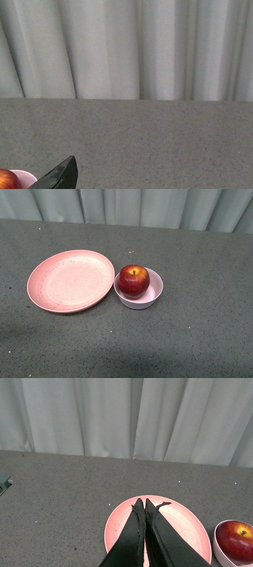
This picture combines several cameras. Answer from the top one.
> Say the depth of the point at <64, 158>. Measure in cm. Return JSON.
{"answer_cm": 54.4}
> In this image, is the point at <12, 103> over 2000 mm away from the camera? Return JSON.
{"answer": false}
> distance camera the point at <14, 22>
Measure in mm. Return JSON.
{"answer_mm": 673}
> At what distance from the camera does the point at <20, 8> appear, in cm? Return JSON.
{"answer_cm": 62.4}
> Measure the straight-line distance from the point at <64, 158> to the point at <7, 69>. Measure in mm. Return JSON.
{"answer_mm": 325}
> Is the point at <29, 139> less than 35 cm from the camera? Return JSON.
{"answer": false}
